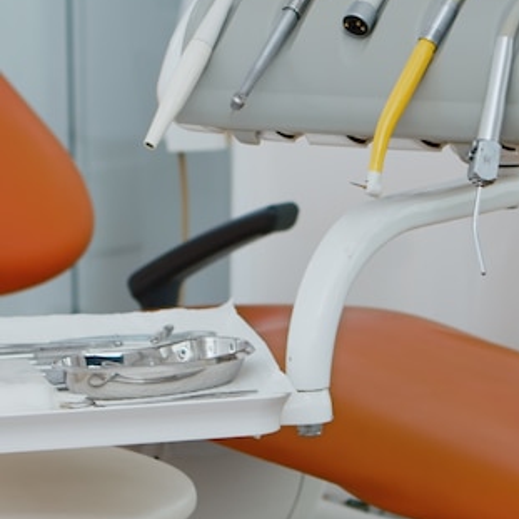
farther of point (516, 276) and the dental instrument tray at (154, 366) = Point (516, 276).
point (377, 364) vs point (254, 40) nearer = Point (254, 40).
range to the dental handpiece at (277, 35) = 8 ft.
spatial distance the dental instrument tray at (154, 366) to the dental handpiece at (277, 35) = 1 ft.
lens-to-point (17, 469) distance = 9 ft.
